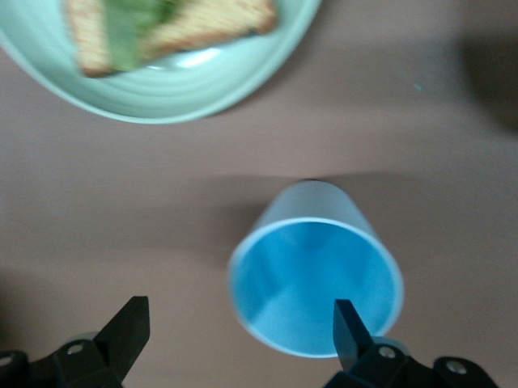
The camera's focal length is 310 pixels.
Lateral offset, tool tip to the cup? Roughly is fine.
Answer:
5 cm to the right
What's the depth to the cup? Roughly is fine.
Answer:
Roughly 22 cm
